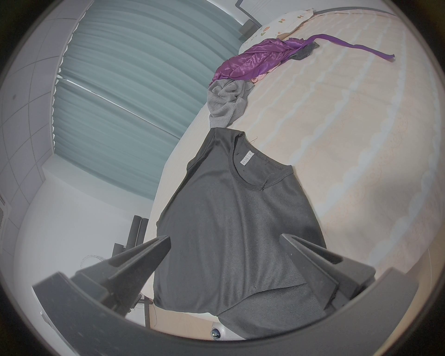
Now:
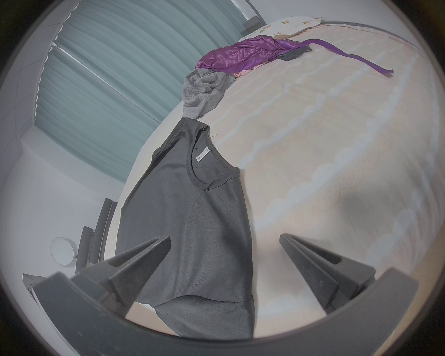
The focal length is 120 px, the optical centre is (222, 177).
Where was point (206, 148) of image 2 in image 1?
[249, 152]
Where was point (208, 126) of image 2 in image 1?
[243, 132]
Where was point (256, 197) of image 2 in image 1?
[316, 185]
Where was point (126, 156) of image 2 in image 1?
[150, 174]
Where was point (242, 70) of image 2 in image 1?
[258, 75]
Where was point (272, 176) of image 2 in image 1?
[325, 165]
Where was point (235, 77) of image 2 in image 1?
[253, 83]
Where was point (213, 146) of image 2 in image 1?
[256, 149]
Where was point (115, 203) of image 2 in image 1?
[145, 219]
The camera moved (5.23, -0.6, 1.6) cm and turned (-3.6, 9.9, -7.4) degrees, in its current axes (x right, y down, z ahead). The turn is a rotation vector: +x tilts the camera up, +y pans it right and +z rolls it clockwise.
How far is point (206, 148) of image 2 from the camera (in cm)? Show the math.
Match in image 1: (249, 152)
Lens distortion: small
Without the rotation = (249, 152) rotated by (3.6, -9.9, 7.4) degrees = (232, 147)
Disparity in x = 232 - 206 = 26 px
Pixels from centre = 232 - 222 = 10 px
Depth = (focal length * move right - pixels from centre * move ahead) / disparity = (120 * 5.23 - 10 * 1.6) / 26 = (627.6 - 16) / 26 = 611.6 / 26 = 23.5 cm
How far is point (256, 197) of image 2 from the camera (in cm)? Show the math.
Match in image 1: (316, 185)
Lens distortion: too large to triangulate
Depth by eye ≈ 12.3 cm
